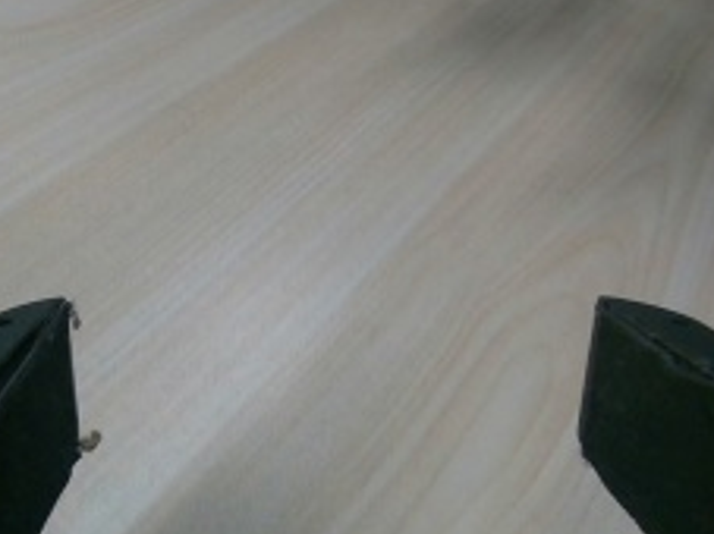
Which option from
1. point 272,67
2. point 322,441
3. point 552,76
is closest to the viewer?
point 322,441

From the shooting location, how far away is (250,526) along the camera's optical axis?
135 mm

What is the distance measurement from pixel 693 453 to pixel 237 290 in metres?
0.114

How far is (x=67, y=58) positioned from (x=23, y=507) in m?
0.169

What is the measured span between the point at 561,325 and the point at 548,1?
0.554 feet

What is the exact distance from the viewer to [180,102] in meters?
0.207

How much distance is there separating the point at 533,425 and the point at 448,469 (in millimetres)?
26

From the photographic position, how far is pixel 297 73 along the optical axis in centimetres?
22.8

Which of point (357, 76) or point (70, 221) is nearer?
point (70, 221)

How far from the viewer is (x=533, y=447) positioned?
0.165 metres

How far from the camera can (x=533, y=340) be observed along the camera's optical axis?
185 millimetres

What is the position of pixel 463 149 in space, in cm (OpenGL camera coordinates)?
(3.3, 3.8, -22.6)

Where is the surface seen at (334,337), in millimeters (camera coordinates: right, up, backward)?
(-6, -17, -169)

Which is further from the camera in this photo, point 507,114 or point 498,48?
point 498,48

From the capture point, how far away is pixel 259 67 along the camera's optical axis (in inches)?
8.89

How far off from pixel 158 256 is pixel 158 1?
0.370ft

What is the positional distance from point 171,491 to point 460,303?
90 millimetres

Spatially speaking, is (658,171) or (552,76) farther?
(552,76)

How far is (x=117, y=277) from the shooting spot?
6.39 inches

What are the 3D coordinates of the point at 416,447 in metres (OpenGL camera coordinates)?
(0.013, -0.041, -0.157)

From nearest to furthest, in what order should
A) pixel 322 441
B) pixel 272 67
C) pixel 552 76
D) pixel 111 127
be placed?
pixel 322 441 → pixel 111 127 → pixel 272 67 → pixel 552 76

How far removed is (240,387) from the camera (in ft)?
0.504

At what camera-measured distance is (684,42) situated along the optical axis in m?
0.303
